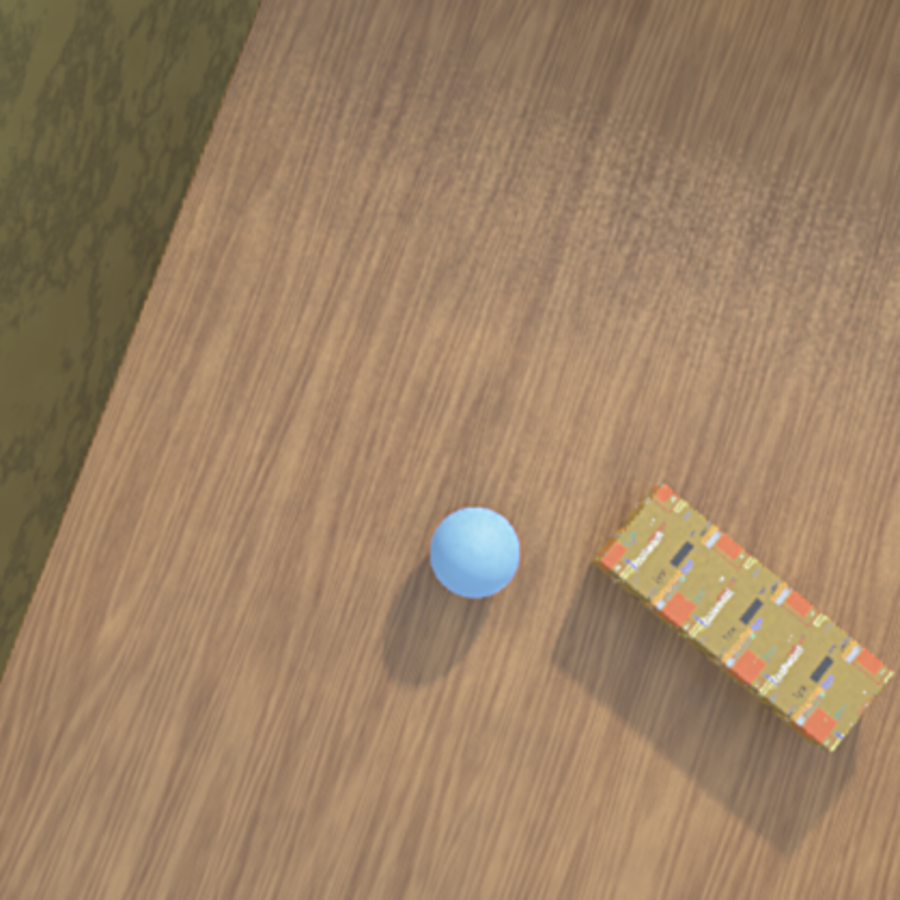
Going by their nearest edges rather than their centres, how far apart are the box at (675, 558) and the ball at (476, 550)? 4.9 centimeters
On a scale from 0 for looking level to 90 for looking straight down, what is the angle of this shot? 84°
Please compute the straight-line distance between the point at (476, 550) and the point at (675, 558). 12.3 centimeters
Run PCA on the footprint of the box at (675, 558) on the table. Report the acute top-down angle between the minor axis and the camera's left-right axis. 54°
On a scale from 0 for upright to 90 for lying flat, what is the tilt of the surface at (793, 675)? 90°
